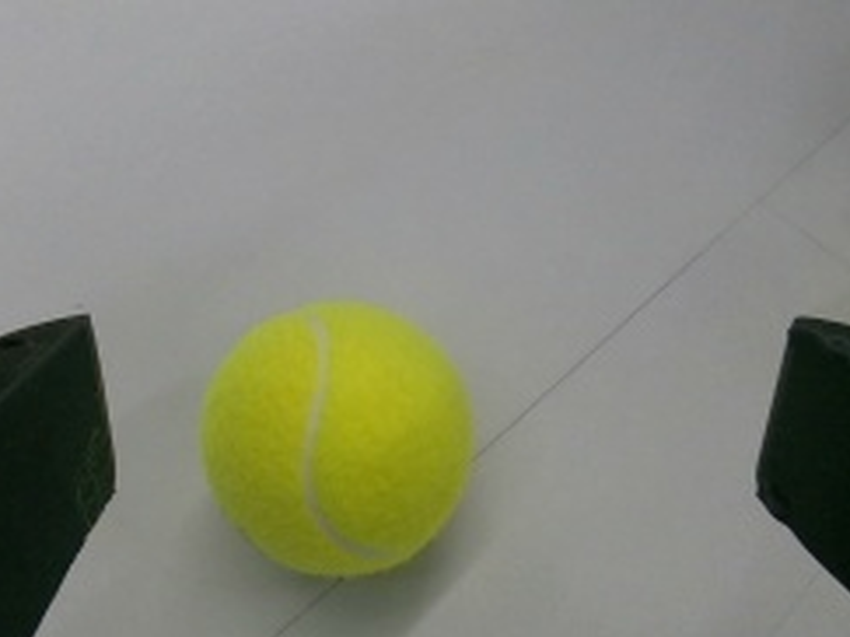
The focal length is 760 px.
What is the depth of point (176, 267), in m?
0.250
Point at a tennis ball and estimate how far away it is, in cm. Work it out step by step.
Pixel: (341, 432)
Endpoints: (243, 341), (436, 534)
Size in the image = sqrt((436 - 243)**2 + (534 - 341)**2) = 273 px
True size ~ 6.3 cm
Depth = focal length * true size / size in the image = 760 * 6.3 / 273 = 17.5 cm
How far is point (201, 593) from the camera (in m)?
0.203
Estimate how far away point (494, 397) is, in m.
0.236
